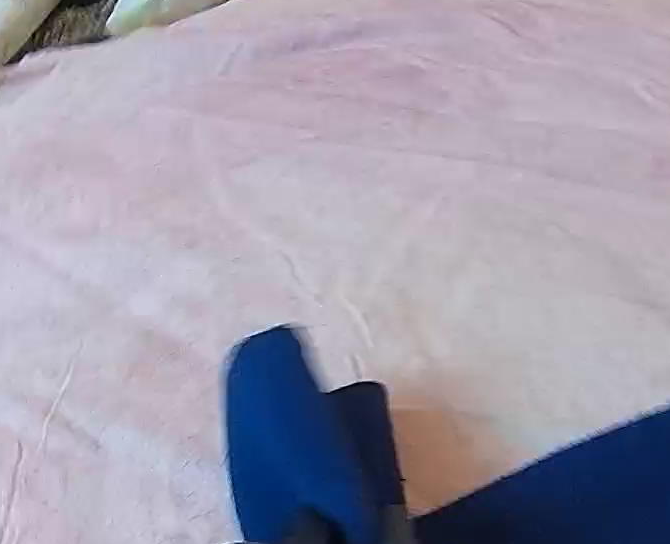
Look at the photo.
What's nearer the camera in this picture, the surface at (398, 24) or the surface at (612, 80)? the surface at (612, 80)
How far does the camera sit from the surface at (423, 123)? 38.1 centimetres
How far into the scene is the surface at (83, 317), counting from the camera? 29.3 centimetres
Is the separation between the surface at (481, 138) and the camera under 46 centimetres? yep
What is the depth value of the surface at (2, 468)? 23.5 centimetres
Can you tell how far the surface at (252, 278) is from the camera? 29.5 centimetres
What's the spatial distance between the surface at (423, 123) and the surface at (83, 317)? 19.7 centimetres
